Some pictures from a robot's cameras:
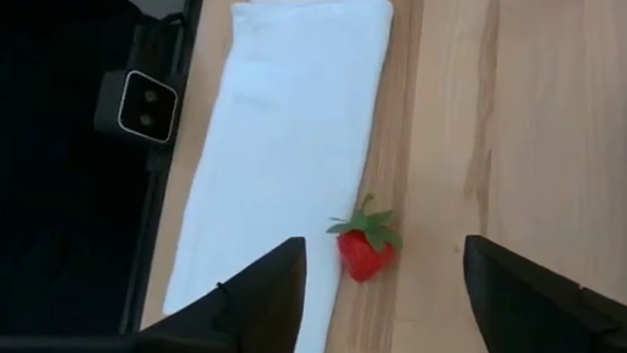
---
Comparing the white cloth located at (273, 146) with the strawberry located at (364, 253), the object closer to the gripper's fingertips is the strawberry.
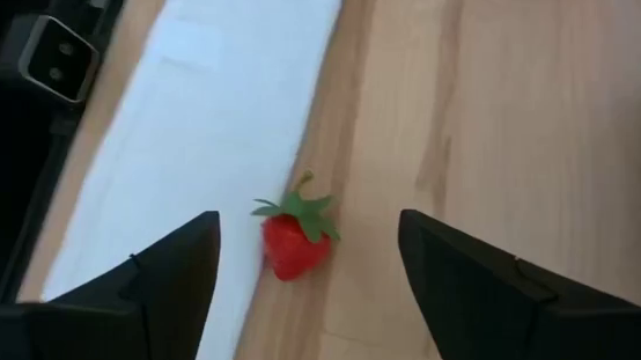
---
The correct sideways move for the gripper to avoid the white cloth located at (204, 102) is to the right.
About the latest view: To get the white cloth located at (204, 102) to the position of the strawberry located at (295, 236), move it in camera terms 5.1 cm to the right, 6.9 cm down and 5.6 cm back.
